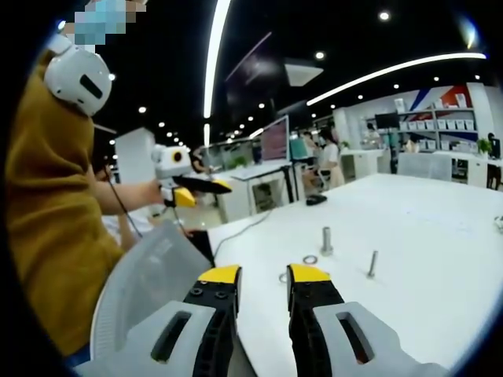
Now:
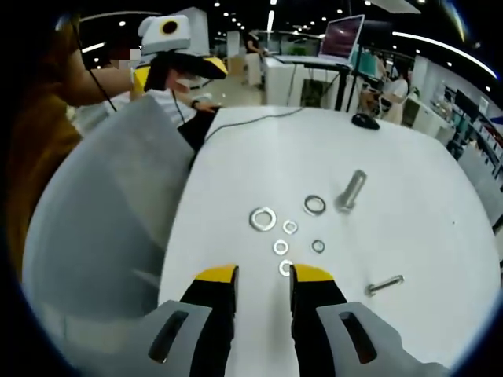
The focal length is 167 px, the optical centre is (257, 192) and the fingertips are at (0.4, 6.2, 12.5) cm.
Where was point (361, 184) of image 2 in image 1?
[329, 233]
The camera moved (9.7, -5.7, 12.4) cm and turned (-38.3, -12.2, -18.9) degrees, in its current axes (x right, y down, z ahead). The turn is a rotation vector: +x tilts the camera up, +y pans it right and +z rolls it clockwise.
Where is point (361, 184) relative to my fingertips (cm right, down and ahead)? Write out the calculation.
Same point in image 1: (329, 233)
Lens distortion: too large to triangulate
Estimated depth ≈ 17.8 cm
Right of the camera ≈ 12.9 cm
Down from the camera ≈ -1.0 cm
Offset = (right, down, depth) - fingertips = (12.9, -1.0, 17.8) - (0.4, 6.2, 12.5) = (12.5, -7.2, 5.3) cm
Would closing now pinch that exact spot? no
